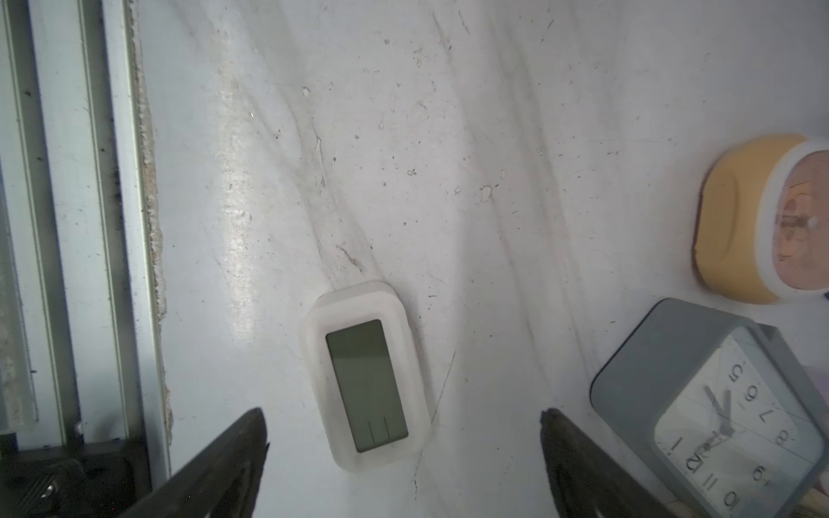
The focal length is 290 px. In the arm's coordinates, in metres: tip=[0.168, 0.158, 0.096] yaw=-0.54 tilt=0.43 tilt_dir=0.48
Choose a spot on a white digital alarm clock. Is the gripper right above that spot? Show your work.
White digital alarm clock: pixel (365, 380)
Spot straight below the gripper: (382, 357)
Offset right in the image ≈ -0.009 m
Offset up in the image ≈ -0.011 m
Image right, in the arm's axes = (cos(yaw), sin(yaw)) = (cos(-0.54), sin(-0.54)) = (0.858, -0.514)
Image up, in the arm's axes = (-sin(yaw), cos(yaw)) = (0.514, 0.858)
Move = offset right × image right + offset up × image up = -0.009 × (0.858, -0.514) + (-0.011) × (0.514, 0.858) = (-0.013, -0.005) m
Target = tip + move = (0.168, 0.158) + (-0.013, -0.005) = (0.155, 0.153) m
Distance to move = √((-0.013)² + (-0.005)²) = 0.014 m
Lined up (within 0.02 m)? 0.014 < 0.02, so yes
